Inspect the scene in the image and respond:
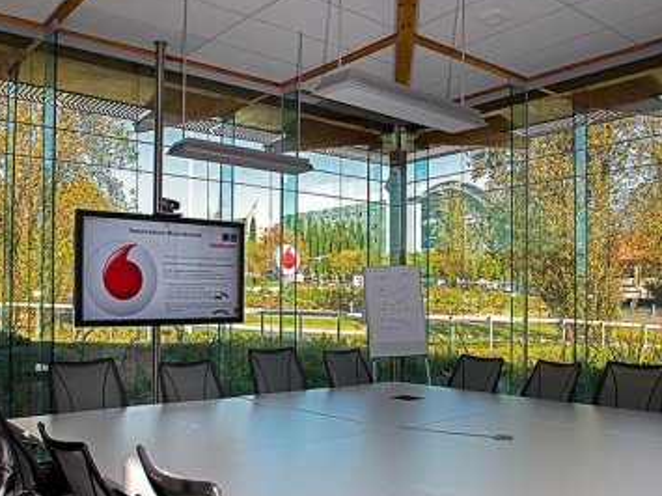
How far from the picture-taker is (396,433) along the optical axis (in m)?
3.81

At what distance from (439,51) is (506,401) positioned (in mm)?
3260

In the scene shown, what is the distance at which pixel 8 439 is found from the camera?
3085mm

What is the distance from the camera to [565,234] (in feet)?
24.2

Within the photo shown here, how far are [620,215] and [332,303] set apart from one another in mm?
3489

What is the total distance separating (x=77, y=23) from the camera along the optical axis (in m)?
5.90

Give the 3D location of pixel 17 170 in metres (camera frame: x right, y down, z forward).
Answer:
(-2.89, -0.71, 6.37)

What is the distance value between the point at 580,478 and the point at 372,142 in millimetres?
6635

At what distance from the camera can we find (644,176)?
6876mm

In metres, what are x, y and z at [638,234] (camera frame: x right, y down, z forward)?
(3.08, -0.13, 6.85)

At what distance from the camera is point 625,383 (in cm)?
495

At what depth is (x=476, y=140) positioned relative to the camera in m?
8.30

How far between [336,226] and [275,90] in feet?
6.16

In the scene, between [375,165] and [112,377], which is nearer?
[112,377]

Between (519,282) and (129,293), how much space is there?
4280mm

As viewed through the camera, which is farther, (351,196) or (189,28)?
(351,196)

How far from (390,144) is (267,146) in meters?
1.87

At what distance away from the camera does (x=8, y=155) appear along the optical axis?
6.33 meters

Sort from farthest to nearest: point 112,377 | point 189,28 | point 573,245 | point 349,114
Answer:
1. point 349,114
2. point 573,245
3. point 189,28
4. point 112,377

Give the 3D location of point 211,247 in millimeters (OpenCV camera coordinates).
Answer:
(-1104, -2, 6337)

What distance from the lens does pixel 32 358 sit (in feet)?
20.2

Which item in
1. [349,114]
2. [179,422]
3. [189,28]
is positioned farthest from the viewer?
[349,114]
